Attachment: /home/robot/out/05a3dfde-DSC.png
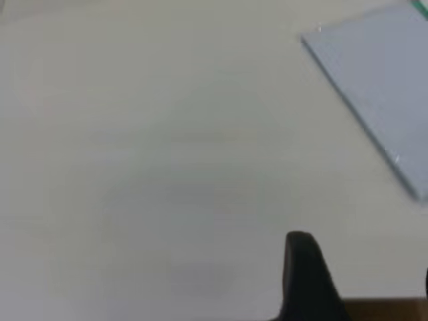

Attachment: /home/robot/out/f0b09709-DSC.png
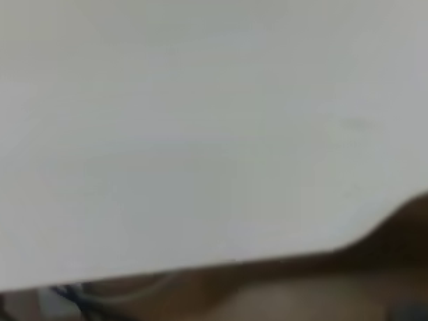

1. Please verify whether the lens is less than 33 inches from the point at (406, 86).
yes
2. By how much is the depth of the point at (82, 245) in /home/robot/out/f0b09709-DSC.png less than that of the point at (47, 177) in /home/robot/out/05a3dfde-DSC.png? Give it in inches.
3.3 inches
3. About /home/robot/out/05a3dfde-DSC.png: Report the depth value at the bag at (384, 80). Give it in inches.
24.3 inches
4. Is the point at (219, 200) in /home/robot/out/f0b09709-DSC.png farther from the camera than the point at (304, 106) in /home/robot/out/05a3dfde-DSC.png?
no
